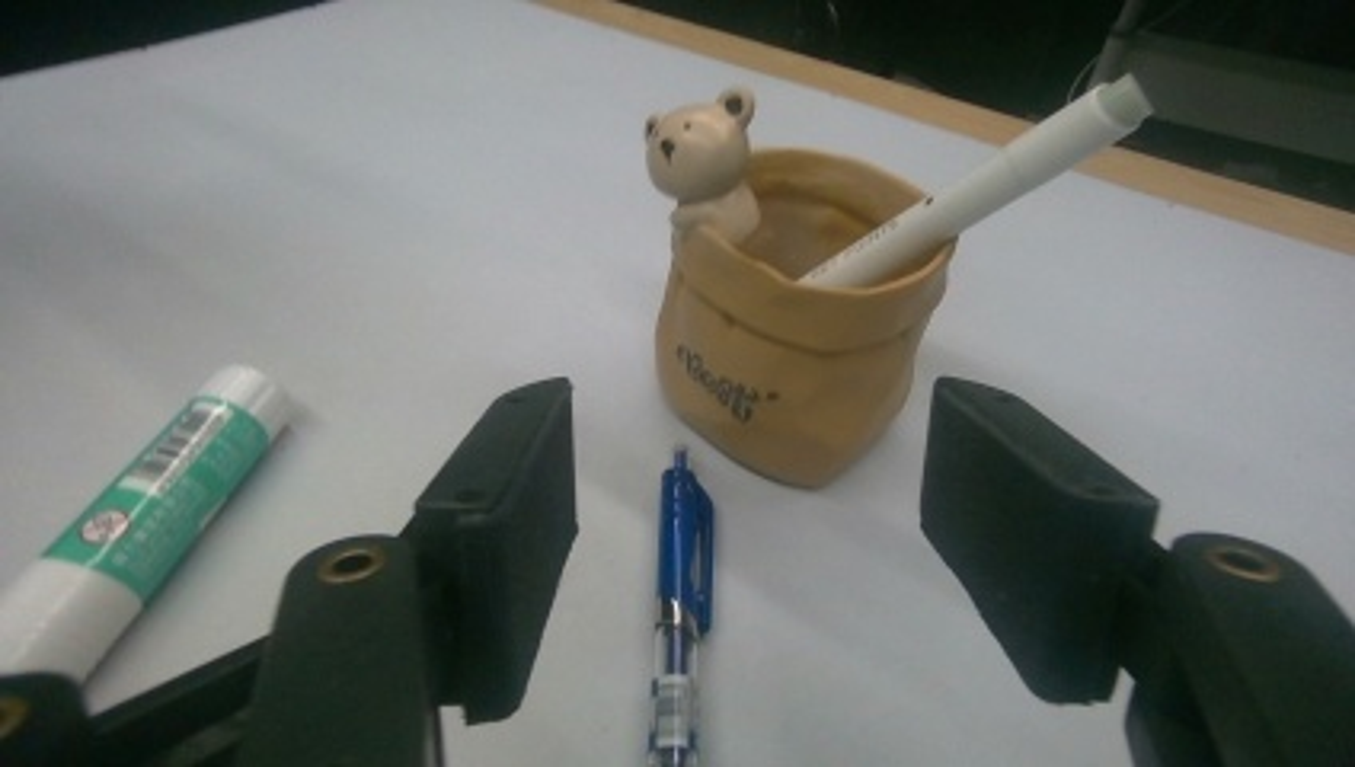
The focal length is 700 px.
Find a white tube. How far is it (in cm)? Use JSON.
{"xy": [78, 596], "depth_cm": 16.4}
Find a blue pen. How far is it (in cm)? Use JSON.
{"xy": [685, 503], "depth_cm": 20.4}
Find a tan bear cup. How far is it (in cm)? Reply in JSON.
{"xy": [784, 356], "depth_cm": 18.4}
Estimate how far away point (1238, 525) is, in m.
0.213
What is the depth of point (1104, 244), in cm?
32.4
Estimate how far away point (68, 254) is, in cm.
30.1
